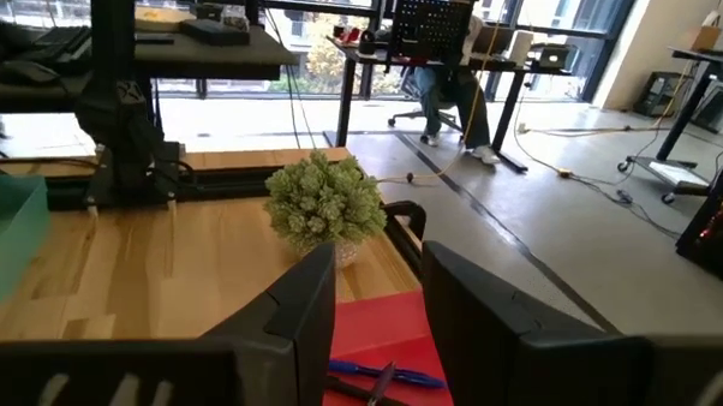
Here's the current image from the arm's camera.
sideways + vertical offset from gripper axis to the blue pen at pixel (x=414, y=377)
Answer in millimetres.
58 millimetres right / 252 millimetres down.

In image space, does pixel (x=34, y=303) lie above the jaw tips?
No.

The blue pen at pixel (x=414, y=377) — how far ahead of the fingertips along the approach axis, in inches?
Approx. 7.8 inches.

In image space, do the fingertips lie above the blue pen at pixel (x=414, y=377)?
Yes.

